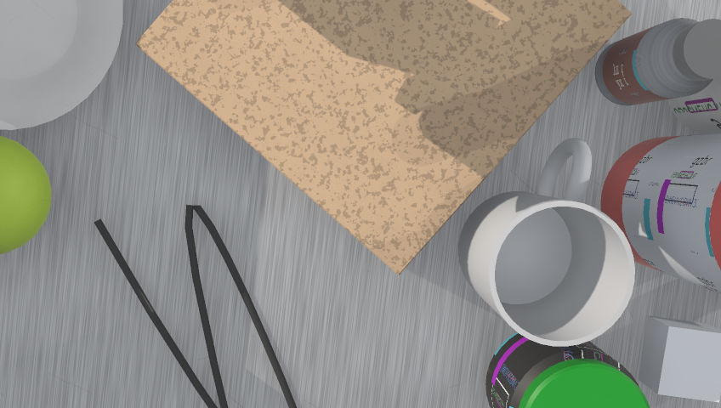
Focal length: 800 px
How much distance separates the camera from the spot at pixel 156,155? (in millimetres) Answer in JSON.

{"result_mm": 519}

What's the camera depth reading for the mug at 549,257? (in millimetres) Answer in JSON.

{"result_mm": 527}

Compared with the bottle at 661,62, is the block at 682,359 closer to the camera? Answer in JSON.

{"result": false}

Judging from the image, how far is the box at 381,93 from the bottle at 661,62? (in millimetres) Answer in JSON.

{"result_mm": 153}

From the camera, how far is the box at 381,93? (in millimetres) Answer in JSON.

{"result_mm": 462}

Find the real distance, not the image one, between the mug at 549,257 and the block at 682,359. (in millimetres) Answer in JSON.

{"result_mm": 103}

